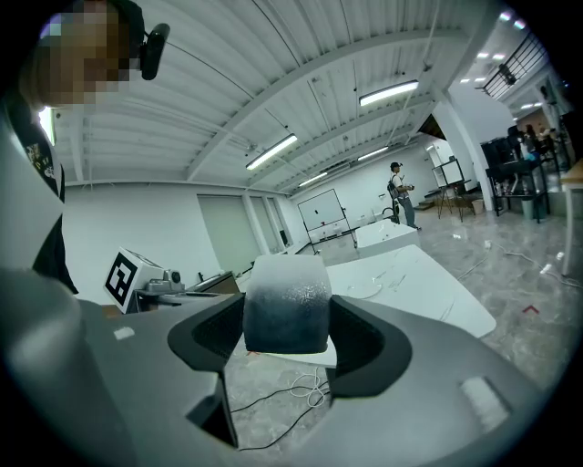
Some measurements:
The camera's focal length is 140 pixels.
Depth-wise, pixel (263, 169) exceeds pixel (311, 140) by 2.3ft.
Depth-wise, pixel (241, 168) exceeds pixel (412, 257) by 8.8ft.
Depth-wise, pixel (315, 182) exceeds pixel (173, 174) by 9.0ft.
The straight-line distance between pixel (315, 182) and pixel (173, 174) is 14.0ft.
